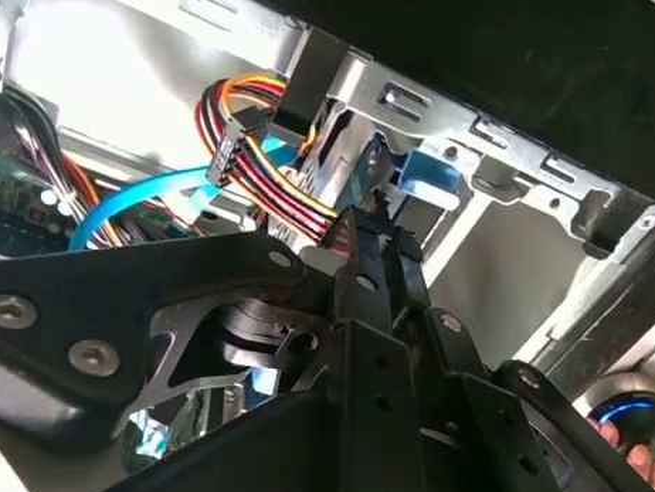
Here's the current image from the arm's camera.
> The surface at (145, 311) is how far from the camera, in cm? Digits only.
8.3
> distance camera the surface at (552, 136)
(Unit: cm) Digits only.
13.2
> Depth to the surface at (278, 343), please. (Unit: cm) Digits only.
10.9
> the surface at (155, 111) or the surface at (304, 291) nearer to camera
surface at (304, 291)
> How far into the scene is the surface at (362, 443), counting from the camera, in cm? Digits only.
7.2
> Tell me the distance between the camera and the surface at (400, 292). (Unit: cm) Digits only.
13.6
